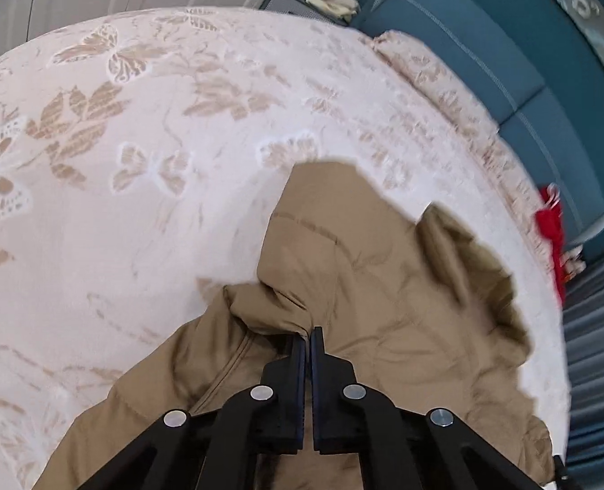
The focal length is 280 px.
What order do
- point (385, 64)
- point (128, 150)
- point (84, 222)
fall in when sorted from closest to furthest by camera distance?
1. point (84, 222)
2. point (128, 150)
3. point (385, 64)

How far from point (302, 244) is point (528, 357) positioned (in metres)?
0.35

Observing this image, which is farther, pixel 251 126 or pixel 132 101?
pixel 251 126

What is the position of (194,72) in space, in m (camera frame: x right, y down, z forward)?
(-0.124, -0.203, 0.261)

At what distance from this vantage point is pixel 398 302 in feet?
0.74

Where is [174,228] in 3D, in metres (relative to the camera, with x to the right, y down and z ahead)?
(-0.086, -0.013, 0.173)

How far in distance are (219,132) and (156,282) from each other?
0.15 m

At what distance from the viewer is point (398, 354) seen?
0.20 m

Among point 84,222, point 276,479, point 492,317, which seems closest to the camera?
point 276,479

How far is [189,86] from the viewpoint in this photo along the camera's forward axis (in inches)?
9.65

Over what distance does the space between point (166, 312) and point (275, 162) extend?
0.17m

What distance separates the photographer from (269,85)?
0.33 meters

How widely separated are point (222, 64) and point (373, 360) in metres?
0.37

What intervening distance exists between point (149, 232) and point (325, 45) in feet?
2.23

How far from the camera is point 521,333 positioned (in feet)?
0.92

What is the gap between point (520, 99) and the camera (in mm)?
981

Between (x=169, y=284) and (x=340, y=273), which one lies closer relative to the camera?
(x=169, y=284)

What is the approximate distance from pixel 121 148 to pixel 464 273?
0.38 metres

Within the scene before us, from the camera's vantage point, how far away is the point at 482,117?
92.4cm

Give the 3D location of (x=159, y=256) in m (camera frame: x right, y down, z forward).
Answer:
(-0.089, 0.006, 0.159)

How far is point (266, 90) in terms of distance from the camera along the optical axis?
0.31 metres

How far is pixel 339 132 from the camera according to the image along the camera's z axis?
1.167ft

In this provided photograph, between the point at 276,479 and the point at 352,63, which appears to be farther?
the point at 352,63
